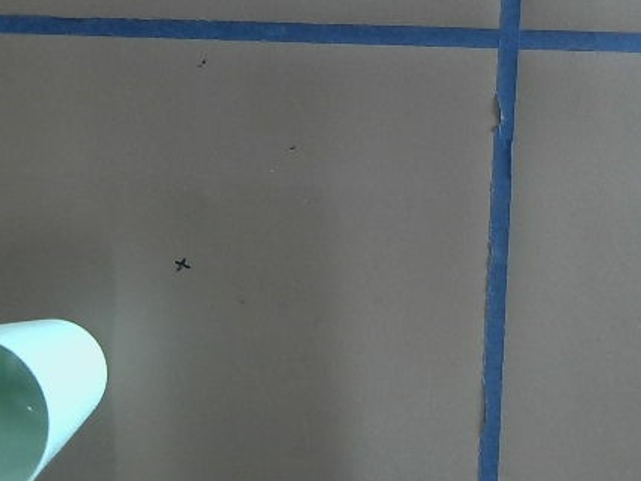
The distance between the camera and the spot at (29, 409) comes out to 38 cm.
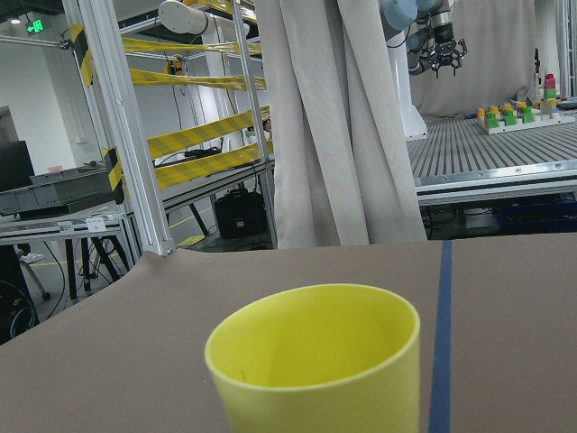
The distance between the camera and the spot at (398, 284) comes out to 38 cm.
